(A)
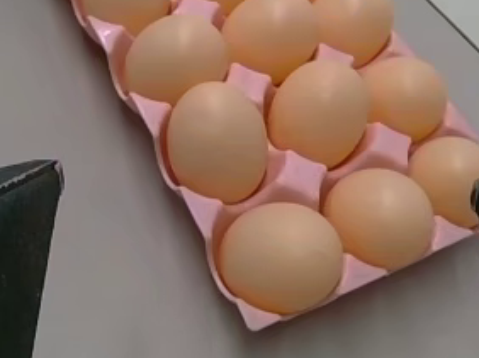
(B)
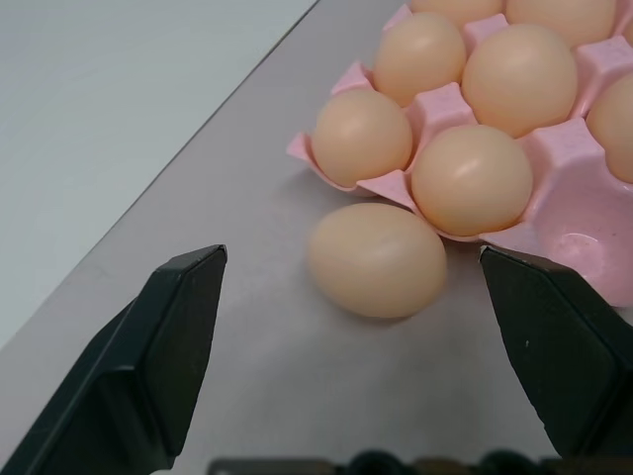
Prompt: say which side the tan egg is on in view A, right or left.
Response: Right

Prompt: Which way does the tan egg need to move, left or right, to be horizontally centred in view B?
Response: Left

